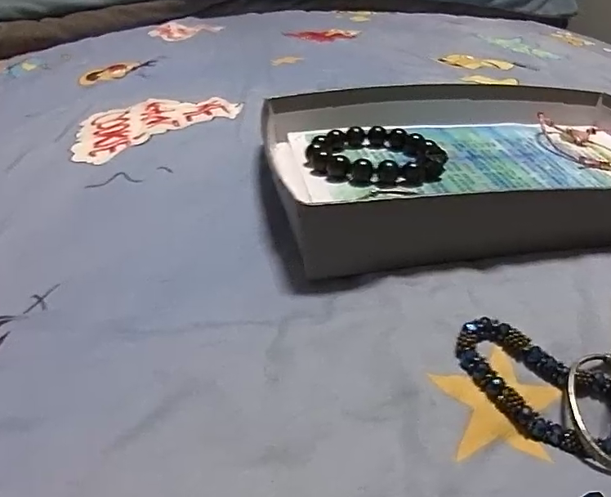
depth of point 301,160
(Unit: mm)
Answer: 327 mm
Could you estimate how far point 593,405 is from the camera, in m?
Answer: 0.152 m
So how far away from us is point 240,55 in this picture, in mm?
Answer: 668 mm
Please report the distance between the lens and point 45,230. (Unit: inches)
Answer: 10.8 in
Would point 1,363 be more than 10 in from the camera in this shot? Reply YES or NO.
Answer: NO
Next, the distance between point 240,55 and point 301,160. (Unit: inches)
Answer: 16.2 in
